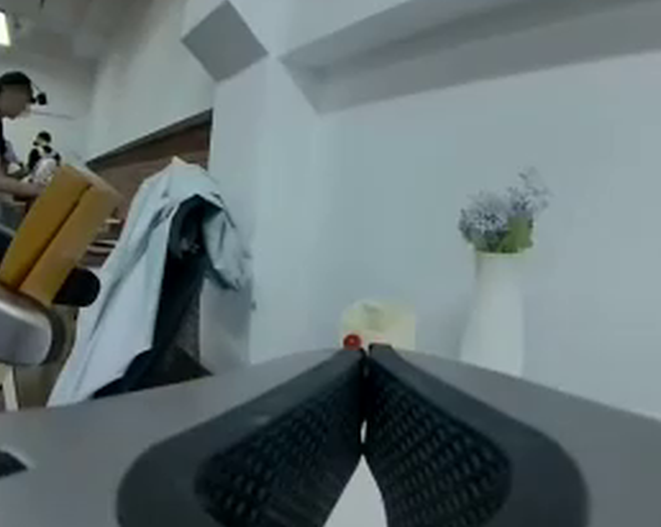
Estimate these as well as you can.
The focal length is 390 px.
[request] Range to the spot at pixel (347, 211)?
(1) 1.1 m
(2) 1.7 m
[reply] (1)
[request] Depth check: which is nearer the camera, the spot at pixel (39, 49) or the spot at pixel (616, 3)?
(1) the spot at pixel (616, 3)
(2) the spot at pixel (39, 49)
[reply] (1)
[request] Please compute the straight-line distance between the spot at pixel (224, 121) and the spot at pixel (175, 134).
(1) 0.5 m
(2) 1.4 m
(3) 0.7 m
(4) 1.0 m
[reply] (2)
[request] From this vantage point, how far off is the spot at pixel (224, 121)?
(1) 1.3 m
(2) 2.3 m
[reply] (1)
